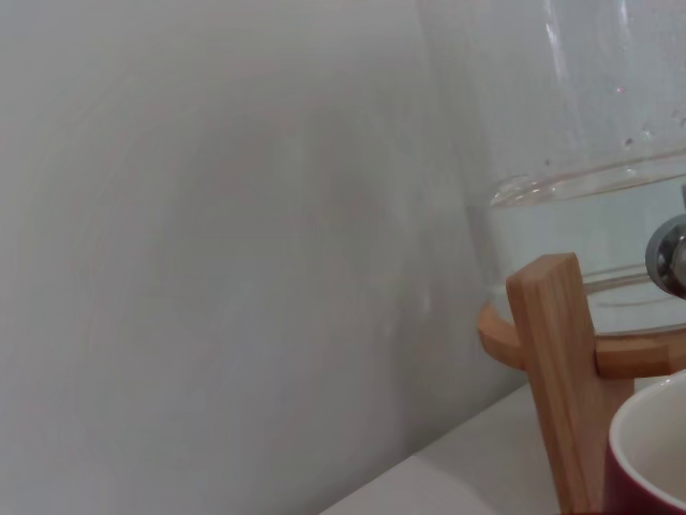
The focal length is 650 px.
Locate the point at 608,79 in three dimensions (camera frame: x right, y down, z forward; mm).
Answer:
(120, -80, 292)

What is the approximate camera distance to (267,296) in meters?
0.386

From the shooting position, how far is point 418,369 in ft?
1.507

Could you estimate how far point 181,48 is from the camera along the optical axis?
0.347m

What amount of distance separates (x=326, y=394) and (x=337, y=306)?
0.184 feet

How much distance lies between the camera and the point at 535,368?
25.6 centimetres

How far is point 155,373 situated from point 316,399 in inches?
4.22

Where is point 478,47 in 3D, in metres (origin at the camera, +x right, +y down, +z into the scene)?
(0.074, -0.111, 0.343)

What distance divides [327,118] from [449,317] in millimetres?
171

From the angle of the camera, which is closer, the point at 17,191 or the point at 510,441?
the point at 17,191

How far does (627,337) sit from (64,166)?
264mm

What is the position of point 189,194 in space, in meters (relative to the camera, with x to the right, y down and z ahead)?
(-0.079, -0.036, 0.353)

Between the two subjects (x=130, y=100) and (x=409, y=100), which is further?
(x=409, y=100)

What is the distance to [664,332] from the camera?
26.3 cm

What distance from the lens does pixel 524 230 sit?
298mm

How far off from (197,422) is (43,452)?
0.260 feet

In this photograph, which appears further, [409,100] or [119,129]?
[409,100]

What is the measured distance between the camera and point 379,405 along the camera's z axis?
0.440 m

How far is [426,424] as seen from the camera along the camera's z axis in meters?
0.464

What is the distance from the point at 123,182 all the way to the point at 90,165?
1.8 cm

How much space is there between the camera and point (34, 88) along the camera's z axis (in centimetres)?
30.6
